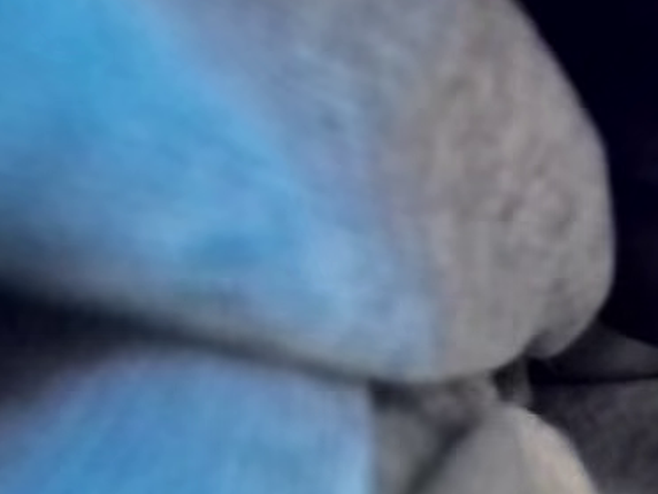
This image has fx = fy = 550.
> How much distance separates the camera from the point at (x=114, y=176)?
1.8 inches
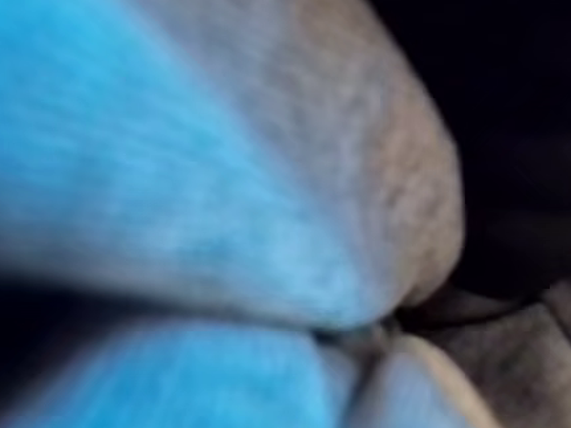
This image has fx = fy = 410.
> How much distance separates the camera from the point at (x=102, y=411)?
1.6 inches
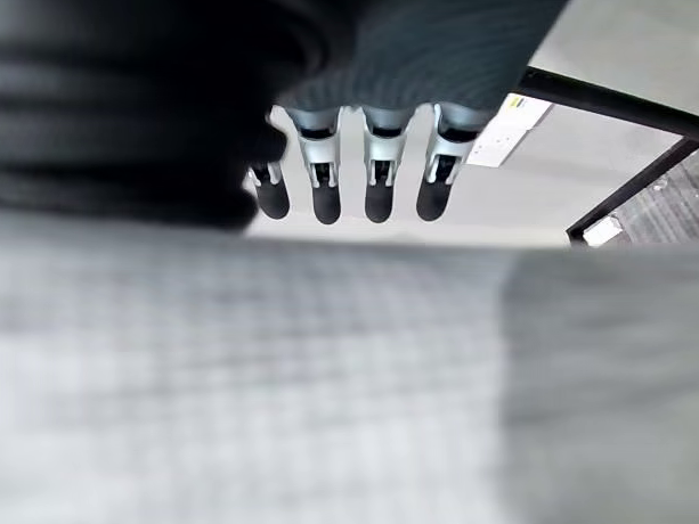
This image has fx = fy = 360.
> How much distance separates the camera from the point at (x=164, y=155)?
2.3 inches
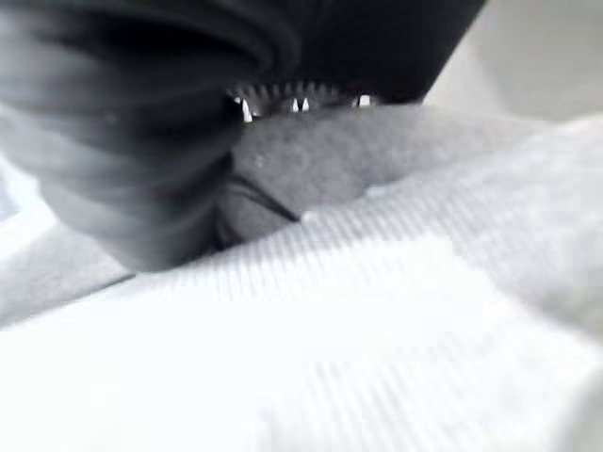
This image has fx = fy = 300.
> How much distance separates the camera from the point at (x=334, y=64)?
3.0 inches
